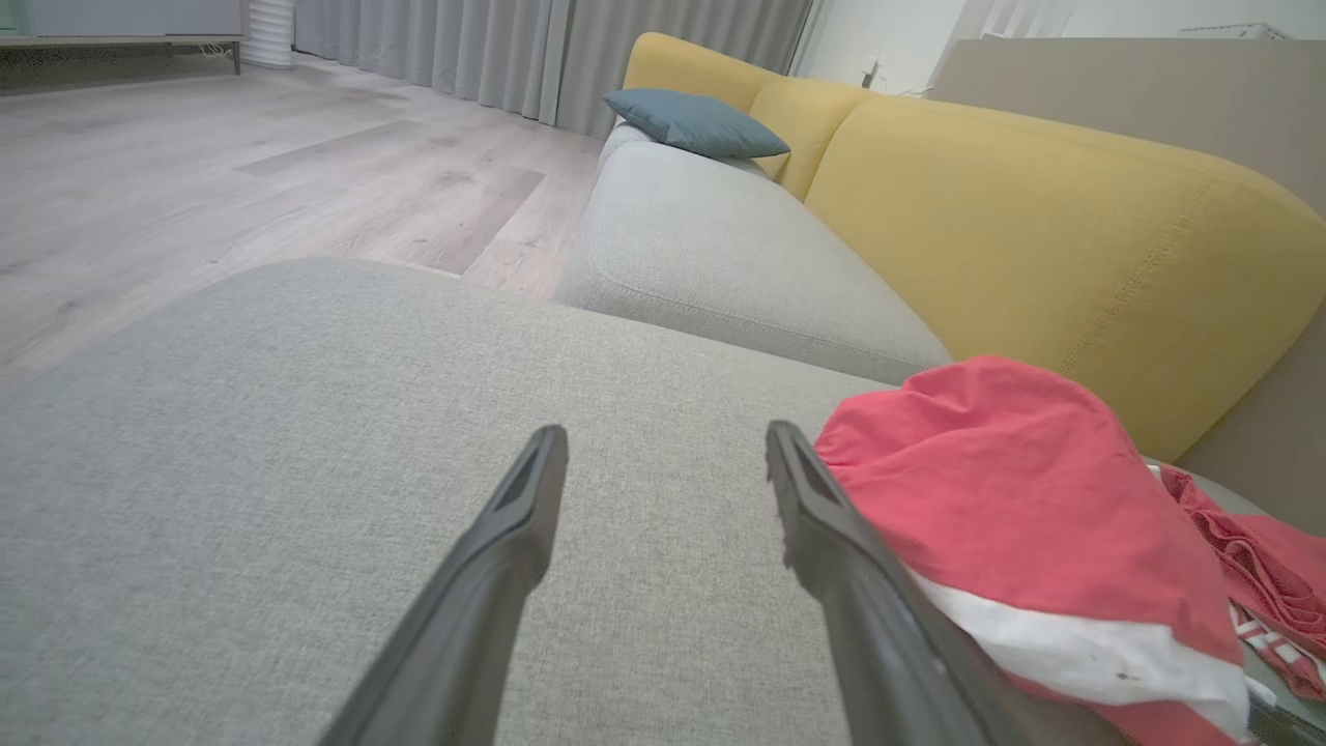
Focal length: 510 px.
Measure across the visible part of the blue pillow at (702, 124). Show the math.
Physical size ≈ 64.0 cm
Opposite edges: (608, 95), (789, 152)
Size in pixels = √((789 - 608)² + (152 - 95)²) = 190 px
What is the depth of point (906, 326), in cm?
71.0
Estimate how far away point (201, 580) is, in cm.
16.9
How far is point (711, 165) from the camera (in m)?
1.348
